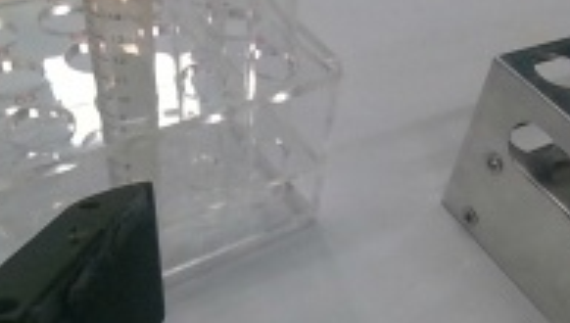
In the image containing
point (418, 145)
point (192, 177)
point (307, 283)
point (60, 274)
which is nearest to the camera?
point (60, 274)

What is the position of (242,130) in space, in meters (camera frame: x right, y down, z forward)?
(-0.013, -0.009, 0.207)

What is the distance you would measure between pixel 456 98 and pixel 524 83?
0.116 metres

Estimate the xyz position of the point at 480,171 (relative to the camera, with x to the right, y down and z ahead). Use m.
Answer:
(0.074, 0.004, 0.237)

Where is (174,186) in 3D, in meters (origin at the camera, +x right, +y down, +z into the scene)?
(-0.034, 0.008, 0.207)

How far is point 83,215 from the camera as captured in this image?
87mm

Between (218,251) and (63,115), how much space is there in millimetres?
80

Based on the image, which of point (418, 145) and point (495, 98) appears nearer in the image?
point (495, 98)

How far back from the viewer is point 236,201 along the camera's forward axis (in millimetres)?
227

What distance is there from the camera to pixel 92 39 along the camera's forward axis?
0.167 meters

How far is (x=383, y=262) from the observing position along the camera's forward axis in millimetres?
240

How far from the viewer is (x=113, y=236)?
0.270 ft

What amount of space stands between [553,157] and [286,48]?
100 mm

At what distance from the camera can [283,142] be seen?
0.717ft

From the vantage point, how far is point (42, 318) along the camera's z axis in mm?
65

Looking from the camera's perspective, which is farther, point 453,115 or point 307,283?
point 453,115

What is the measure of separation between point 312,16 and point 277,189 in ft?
0.540

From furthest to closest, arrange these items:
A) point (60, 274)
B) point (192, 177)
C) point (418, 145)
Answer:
1. point (418, 145)
2. point (192, 177)
3. point (60, 274)

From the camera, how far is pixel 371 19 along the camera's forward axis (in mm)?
370

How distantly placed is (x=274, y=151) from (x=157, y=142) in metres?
0.044

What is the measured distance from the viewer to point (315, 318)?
22.0 cm

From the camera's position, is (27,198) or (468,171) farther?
(468,171)

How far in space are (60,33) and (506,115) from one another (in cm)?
14.8
